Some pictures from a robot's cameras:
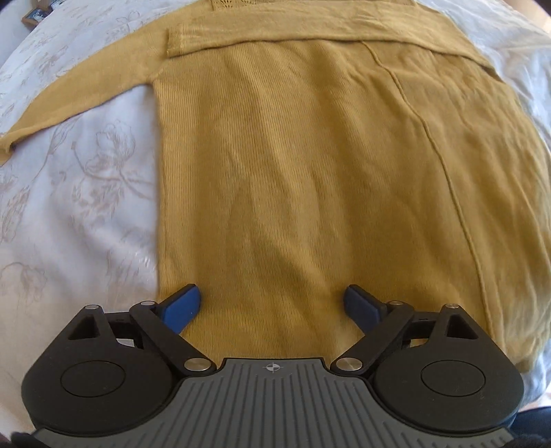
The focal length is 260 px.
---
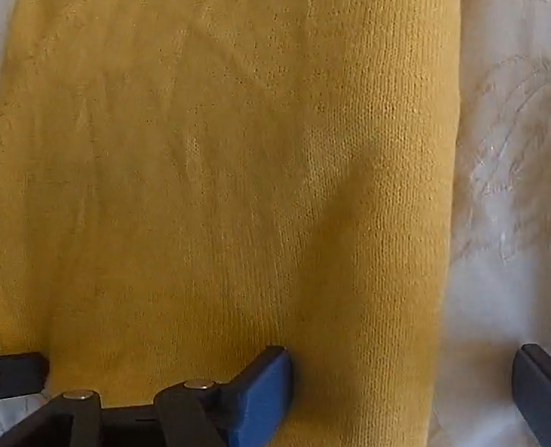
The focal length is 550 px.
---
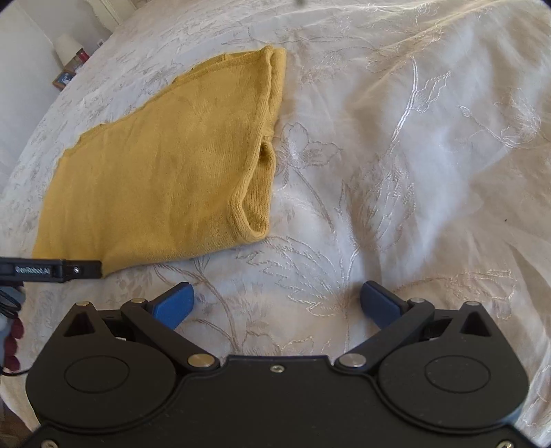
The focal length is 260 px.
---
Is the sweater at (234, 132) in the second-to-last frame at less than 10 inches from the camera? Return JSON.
{"answer": true}
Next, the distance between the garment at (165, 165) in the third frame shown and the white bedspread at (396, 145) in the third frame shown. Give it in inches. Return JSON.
{"answer_in": 7}
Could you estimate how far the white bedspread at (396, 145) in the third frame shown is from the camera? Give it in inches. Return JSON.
{"answer_in": 6}
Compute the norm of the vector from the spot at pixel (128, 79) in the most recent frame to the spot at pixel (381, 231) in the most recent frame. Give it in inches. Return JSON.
{"answer_in": 21}
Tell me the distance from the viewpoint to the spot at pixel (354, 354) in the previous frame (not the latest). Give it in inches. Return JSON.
{"answer_in": 5}
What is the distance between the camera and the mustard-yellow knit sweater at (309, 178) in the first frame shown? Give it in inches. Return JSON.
{"answer_in": 6}
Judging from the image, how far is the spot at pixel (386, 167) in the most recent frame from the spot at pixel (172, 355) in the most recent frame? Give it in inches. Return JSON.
{"answer_in": 6}
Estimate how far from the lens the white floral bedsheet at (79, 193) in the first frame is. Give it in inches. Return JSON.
{"answer_in": 6}
